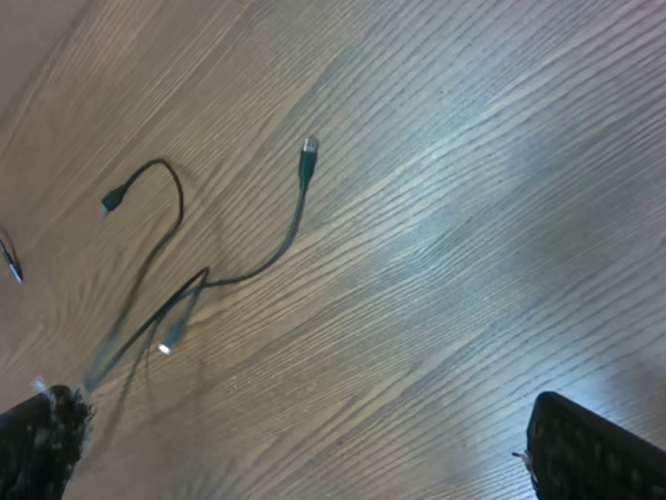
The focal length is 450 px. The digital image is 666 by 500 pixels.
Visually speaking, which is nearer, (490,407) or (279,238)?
(490,407)

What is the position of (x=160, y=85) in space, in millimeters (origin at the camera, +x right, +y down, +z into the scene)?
(-193, -184, 492)

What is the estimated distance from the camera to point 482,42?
38.2cm

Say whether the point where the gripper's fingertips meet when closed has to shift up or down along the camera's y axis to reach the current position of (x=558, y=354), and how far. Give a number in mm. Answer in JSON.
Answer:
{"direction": "down", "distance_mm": 56}

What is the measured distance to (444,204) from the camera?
410 mm

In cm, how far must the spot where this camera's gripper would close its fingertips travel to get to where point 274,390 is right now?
42.2

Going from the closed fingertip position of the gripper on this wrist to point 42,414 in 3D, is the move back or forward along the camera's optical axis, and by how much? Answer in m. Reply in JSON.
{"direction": "back", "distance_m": 0.018}

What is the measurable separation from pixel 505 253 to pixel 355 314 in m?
0.151

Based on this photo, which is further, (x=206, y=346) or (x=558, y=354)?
(x=206, y=346)

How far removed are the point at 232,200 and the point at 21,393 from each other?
0.470m

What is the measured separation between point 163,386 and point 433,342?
337 millimetres

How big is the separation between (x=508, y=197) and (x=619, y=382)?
0.585ft

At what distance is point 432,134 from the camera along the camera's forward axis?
40.5 centimetres

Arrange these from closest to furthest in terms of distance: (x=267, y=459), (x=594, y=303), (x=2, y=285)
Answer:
(x=594, y=303) → (x=267, y=459) → (x=2, y=285)

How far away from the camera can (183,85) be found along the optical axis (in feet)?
1.581

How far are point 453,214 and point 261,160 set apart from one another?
0.652 ft

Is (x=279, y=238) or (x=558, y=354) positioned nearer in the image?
(x=558, y=354)

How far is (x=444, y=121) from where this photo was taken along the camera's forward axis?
40.0 cm

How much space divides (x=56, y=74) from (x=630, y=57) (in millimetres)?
607

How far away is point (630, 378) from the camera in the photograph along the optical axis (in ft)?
1.247

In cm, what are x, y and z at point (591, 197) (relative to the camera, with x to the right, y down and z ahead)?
(20.9, -4.2, 37.2)

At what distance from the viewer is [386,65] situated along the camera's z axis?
1.345 ft

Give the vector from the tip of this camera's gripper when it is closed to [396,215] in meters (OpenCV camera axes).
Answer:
(0.063, -0.066, 0.331)

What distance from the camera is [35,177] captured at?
1.887 feet

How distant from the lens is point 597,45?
0.356m

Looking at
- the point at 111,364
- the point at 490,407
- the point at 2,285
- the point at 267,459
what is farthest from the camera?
the point at 2,285

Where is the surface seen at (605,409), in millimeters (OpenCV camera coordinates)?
(231, 135, 389)
